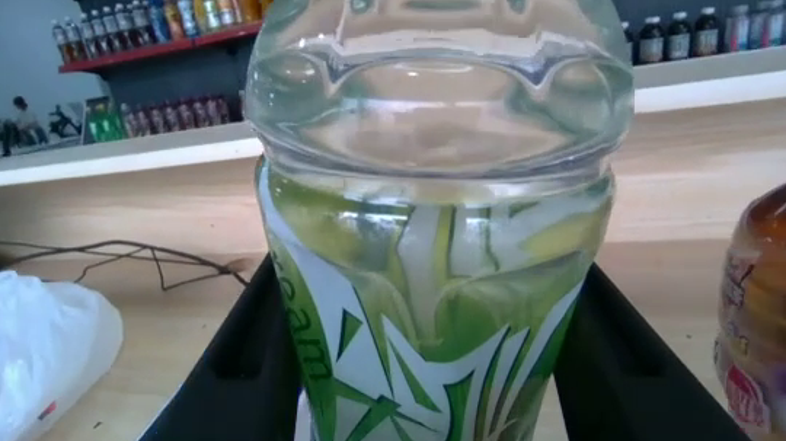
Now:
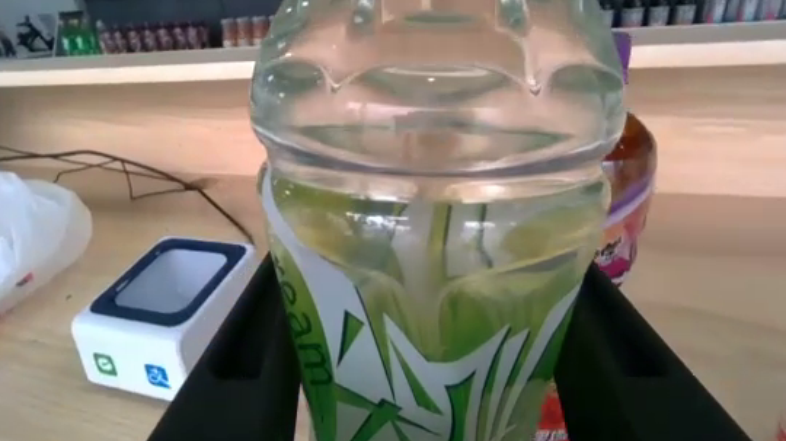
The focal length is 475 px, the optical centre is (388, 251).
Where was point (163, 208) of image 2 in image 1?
[198, 299]
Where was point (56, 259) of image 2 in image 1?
[82, 378]
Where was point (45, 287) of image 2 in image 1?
[70, 413]
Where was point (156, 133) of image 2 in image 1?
[186, 215]
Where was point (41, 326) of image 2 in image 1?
out of view
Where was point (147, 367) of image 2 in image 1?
out of view
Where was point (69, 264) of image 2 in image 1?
[97, 379]
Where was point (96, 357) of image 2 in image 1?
out of view
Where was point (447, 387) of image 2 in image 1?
moved
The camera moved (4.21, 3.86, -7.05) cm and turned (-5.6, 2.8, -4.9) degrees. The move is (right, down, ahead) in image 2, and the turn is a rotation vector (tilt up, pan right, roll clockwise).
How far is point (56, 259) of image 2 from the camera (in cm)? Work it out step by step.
Match in image 1: (82, 378)
Lens distortion: small
Corrected for the turn = (82, 378) rotated by (5.6, -2.8, 4.9) degrees = (46, 305)
Disparity in y = 305 - 259 = 46 px
Pixels from centre = 305 - 251 = 54 px
Depth = (focal length × move down - pixels from centre × move ahead) / disparity = (475 × 3.86 - 54 × (-7.05)) / 46 = (1833.5 - (-380.7)) / 46 = 2214.2 / 46 = 48.1 cm
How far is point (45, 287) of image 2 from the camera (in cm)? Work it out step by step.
Match in image 1: (70, 413)
Lens distortion: small
Corrected for the turn = (70, 413) rotated by (5.6, -2.8, 4.9) degrees = (33, 339)
Disparity in y = 339 - 287 = 52 px
Pixels from centre = 339 - 251 = 88 px
Depth = (focal length × move down - pixels from centre × move ahead) / disparity = (475 × 3.86 - 88 × (-7.05)) / 52 = (1833.5 - (-620.4)) / 52 = 2453.9 / 52 = 47.2 cm
